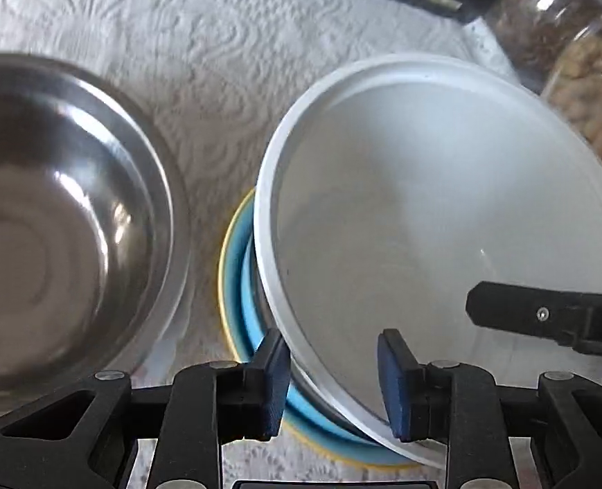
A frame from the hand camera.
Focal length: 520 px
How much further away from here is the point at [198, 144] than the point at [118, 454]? 9.0 in
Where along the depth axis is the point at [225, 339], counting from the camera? 10.3 in
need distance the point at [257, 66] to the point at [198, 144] 3.5 in
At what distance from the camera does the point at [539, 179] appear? 7.3 in
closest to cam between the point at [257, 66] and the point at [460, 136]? the point at [460, 136]
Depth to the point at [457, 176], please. 7.7 in
